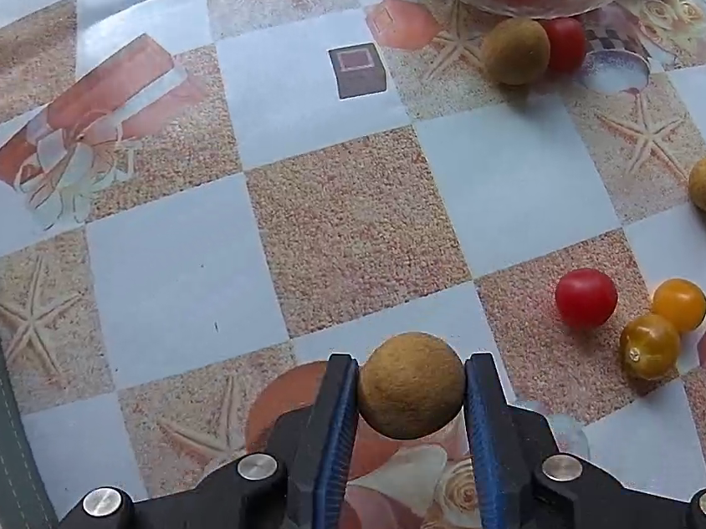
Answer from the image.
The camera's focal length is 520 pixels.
Sliding the round tan-brown fruit @ column 411, row 397 away from the red tomato @ column 585, row 296? Push it left or right, as the camera sees it?
A) left B) right
Answer:
A) left
To push the red tomato @ column 585, row 296 toward the round tan-brown fruit @ column 411, row 397, which side of the red tomato @ column 585, row 296 does my hand go on, left or right, from the camera's view?
A) right B) left
Answer:
A) right
